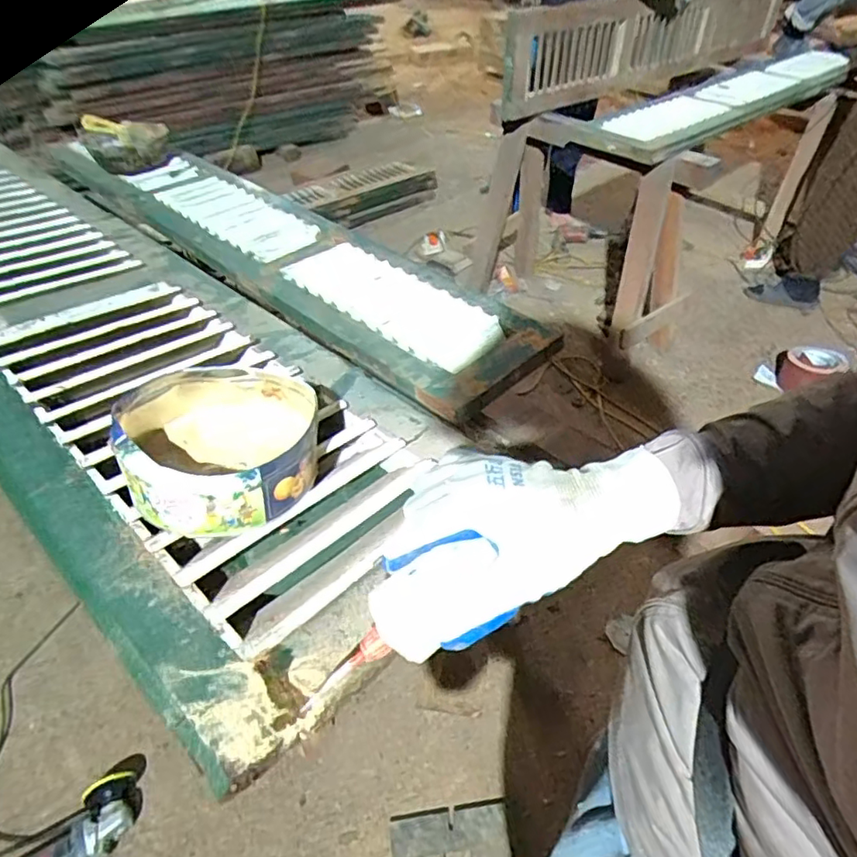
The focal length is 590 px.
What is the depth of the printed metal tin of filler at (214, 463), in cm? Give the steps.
Opposite edges: (109, 444), (317, 444)
Actual span ≈ 17.0 cm
Span in pixels = 317 - 109 = 208 px
Depth = focal length · actual span / span in pixels = 590 · 17.0 / 208 = 48.2 cm
